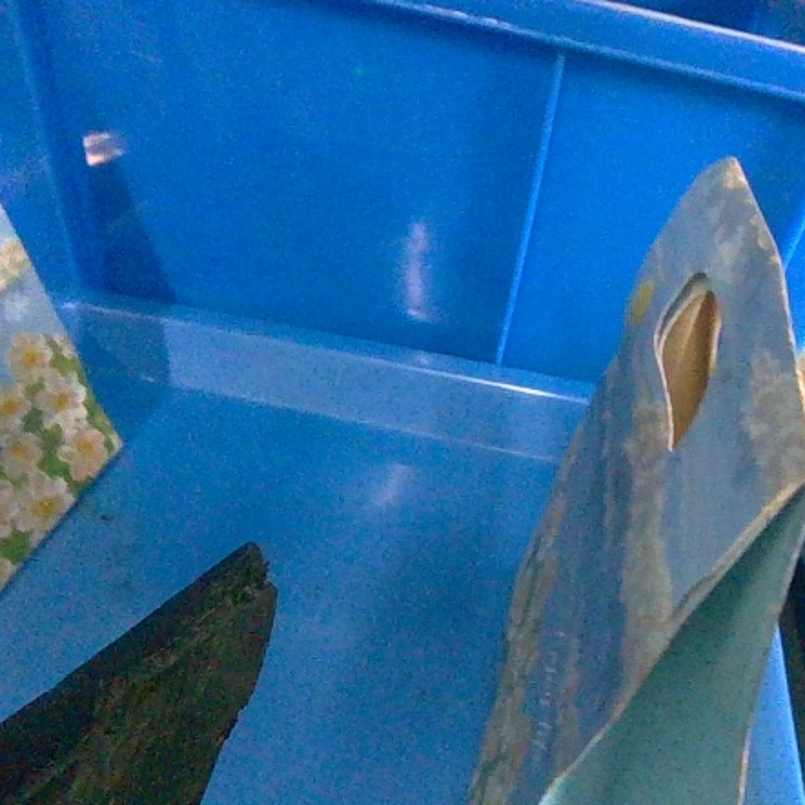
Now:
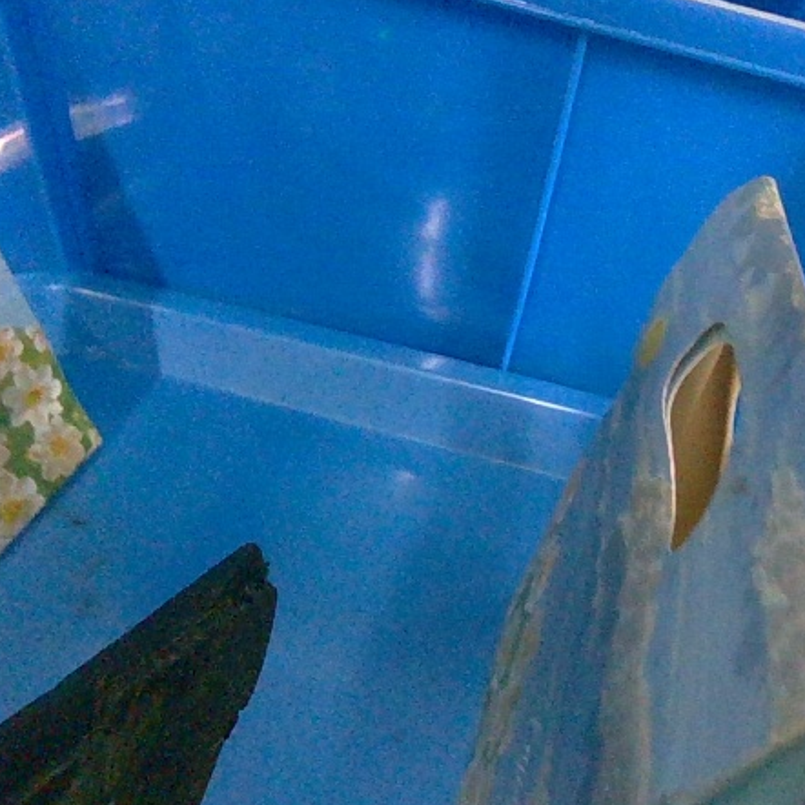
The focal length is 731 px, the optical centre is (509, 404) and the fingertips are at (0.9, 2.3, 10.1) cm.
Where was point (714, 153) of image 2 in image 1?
[683, 155]
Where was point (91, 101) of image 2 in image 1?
[103, 130]
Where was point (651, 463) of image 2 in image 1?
[649, 395]
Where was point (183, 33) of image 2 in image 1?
[186, 61]
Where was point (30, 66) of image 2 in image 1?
[49, 99]
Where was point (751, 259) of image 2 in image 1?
[722, 220]
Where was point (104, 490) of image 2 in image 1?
[127, 489]
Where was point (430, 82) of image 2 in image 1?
[419, 101]
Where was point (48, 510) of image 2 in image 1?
[77, 508]
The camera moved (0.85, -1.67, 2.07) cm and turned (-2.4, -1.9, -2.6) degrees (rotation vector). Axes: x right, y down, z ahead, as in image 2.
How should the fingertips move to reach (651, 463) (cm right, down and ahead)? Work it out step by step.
Match in image 1: (649, 395)
Lens distortion: small
Corrected for the turn = (649, 395) rotated by (2.4, 1.9, 2.6) degrees = (675, 371)
Parallax in y = 371 - 463 = -92 px
Pixels from centre = 371 - 404 = -33 px
Depth = (focal length · move down - pixels from centre · move ahead) / parallax = (731 · (-1.67) - (-33) · 2.07) / (-92) = (-1220.77 - (-68.31)) / (-92) = -1152.46 / (-92) = 12.5 cm
Right of the camera = (x - centre x) · depth / focal length = (651 - 509) · 12.5 / 731 = 2.4 cm
Down from the camera = (y - centre y) · depth / focal length = (463 - 404) · 12.5 / 731 = 1.0 cm
From the fingertips = (right, down, depth) - fingertips = (2.4, 1.0, 12.5) - (0.9, 2.3, 10.1) = (1.5, -1.3, 2.4) cm
Is that point where the fingertips would close? no
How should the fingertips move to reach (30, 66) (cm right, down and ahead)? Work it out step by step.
Match in image 1: (49, 99)
Lens distortion: small
Corrected for the turn = (49, 99) rotated by (2.4, 1.9, 2.6) degrees = (89, 49)
Parallax in x = 89 - 30 = 59 px
Pixels from centre = 89 - 509 = -420 px
Depth = (focal length · move right - pixels from centre · move ahead) / parallax = (731 · 0.85 - (-420) · 2.07) / 59 = (621.35 - (-869.4)) / 59 = 1490.75 / 59 = 25.3 cm
Right of the camera ≈ -16.7 cm
Down from the camera ≈ -11.8 cm
From the fingertips = (right, down, depth) - fingertips = (-16.7, -11.8, 25.3) - (0.9, 2.3, 10.1) = (-17.6, -14.1, 15.2) cm
Is that point where the fingertips would close? no
